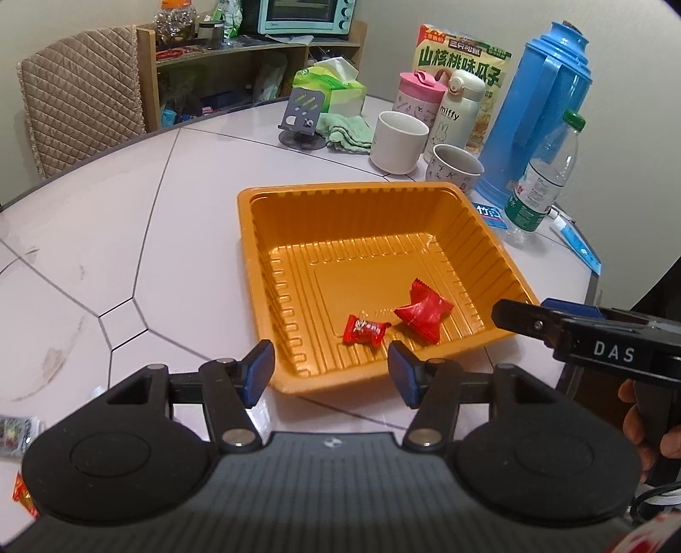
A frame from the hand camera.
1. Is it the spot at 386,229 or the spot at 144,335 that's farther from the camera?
Comparing the spot at 144,335 and the spot at 386,229, the more distant object is the spot at 386,229.
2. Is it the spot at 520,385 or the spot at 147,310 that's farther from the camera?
Comparing the spot at 147,310 and the spot at 520,385, the more distant object is the spot at 147,310.
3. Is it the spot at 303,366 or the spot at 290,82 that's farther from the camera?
Comparing the spot at 290,82 and the spot at 303,366, the more distant object is the spot at 290,82.
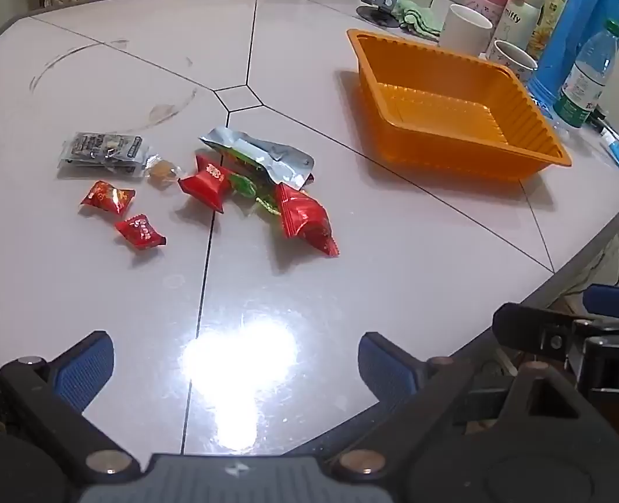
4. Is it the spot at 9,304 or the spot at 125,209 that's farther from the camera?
Comparing the spot at 125,209 and the spot at 9,304, the more distant object is the spot at 125,209.
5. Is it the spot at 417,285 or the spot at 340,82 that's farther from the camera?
Comparing the spot at 340,82 and the spot at 417,285, the more distant object is the spot at 340,82.
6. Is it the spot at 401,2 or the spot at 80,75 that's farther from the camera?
Comparing the spot at 80,75 and the spot at 401,2, the more distant object is the spot at 401,2.
